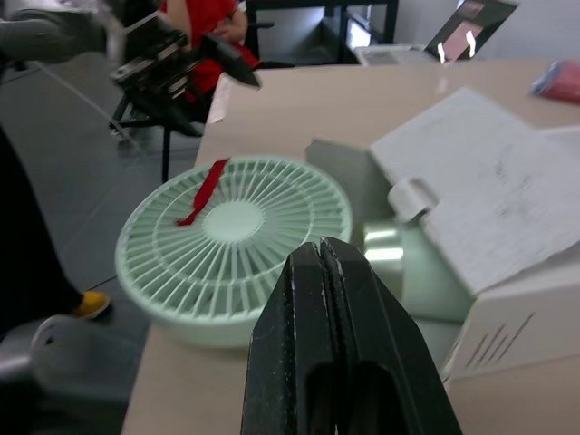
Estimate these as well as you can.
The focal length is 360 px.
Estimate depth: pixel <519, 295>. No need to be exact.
The depth is 17 centimeters.

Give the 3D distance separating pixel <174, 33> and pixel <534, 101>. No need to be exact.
About 54 centimeters.

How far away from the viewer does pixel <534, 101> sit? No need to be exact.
Estimated at 55 centimeters.

